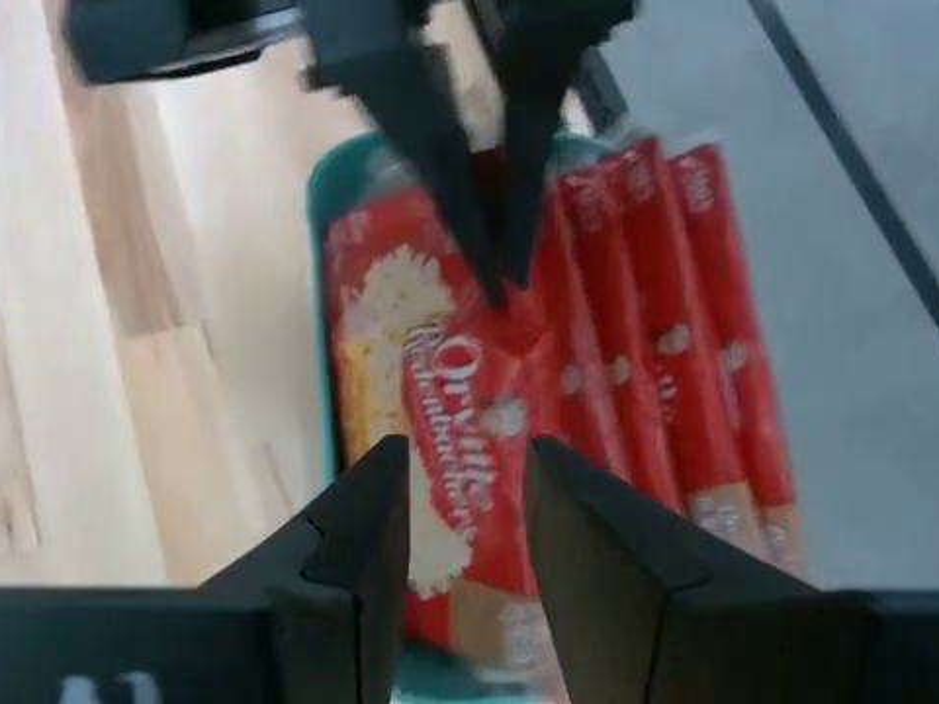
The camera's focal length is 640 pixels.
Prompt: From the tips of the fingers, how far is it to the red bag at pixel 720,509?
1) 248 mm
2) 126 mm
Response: 2

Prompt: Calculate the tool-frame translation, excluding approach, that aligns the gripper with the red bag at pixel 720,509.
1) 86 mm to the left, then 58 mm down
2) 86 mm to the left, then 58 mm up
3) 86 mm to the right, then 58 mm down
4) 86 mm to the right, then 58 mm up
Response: 3

